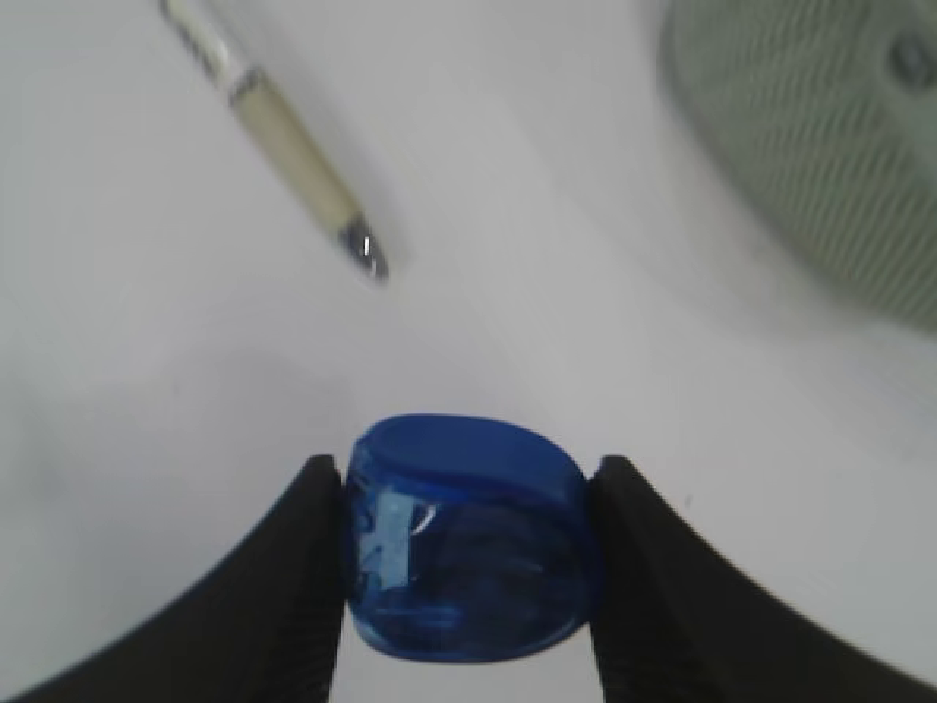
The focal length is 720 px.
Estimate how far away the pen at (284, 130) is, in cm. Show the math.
Actual size ≈ 1.3 cm
Endpoints: (260, 148), (300, 120)
Apparent size = √((300 - 260)² + (148 - 120)²) = 49 px
Depth = focal length · actual size / apparent size = 720 · 1.3 / 49 = 19.1 cm
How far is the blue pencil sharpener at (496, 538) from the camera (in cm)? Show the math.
Actual size ≈ 3.5 cm
Endpoints: (344, 538), (593, 538)
Apparent size = 593 - 344 = 249 px
Depth = focal length · actual size / apparent size = 720 · 3.5 / 249 = 10.1 cm
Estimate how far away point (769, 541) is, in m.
0.22
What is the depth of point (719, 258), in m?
0.22
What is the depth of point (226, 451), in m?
0.19
